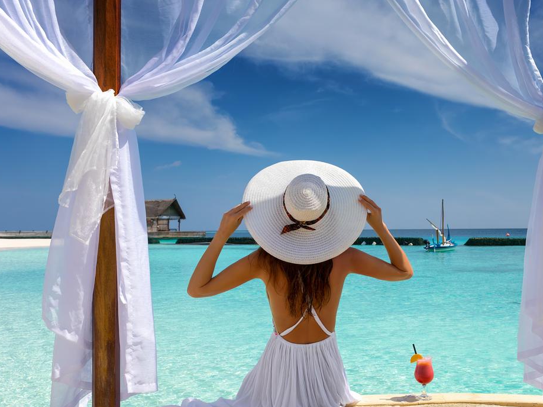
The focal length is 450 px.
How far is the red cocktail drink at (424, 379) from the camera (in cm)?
247.7
